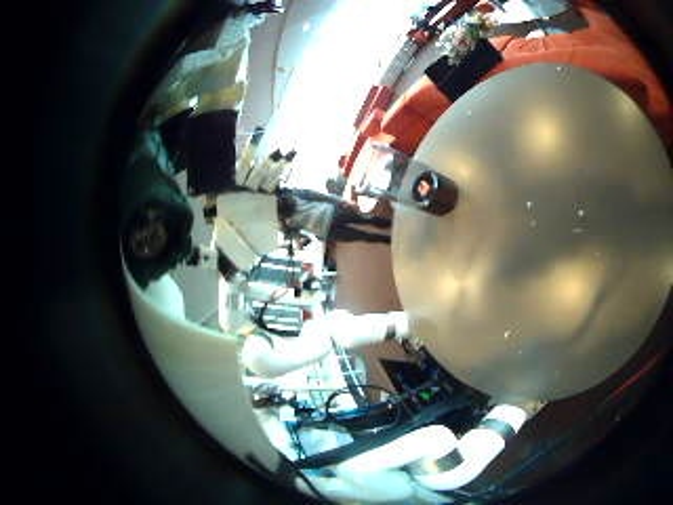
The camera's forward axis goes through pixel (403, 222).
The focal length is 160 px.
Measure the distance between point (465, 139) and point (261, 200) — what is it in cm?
52.6

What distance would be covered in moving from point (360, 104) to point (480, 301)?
5.30 m

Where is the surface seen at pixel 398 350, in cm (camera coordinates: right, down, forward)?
(-6.8, 150.6, 153.5)

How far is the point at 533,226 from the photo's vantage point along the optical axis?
9.99 inches

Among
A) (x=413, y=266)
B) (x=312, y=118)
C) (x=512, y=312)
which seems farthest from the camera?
(x=312, y=118)

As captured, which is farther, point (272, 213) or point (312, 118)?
point (312, 118)

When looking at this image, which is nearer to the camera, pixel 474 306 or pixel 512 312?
pixel 512 312

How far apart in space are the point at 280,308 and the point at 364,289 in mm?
2535

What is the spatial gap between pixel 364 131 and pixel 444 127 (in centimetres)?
229.7

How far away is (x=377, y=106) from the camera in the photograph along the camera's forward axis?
3.64 metres

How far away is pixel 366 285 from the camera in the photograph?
2.46 meters

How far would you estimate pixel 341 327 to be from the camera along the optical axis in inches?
15.57

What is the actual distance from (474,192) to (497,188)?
0.07 metres

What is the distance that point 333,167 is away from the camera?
175.87 inches

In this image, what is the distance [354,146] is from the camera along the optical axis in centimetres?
364.9

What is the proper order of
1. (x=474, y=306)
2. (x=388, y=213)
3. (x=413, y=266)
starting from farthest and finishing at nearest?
(x=388, y=213) → (x=413, y=266) → (x=474, y=306)

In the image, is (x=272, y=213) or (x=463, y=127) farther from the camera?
(x=463, y=127)

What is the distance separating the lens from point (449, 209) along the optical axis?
17.04 inches

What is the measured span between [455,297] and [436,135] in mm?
564

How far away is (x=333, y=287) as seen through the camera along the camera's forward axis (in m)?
4.42

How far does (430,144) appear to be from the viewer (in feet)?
1.92

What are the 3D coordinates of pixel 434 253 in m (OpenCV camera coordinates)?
(0.090, 0.093, 0.462)

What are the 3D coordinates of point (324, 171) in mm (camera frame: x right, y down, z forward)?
(-2400, -1538, 4337)
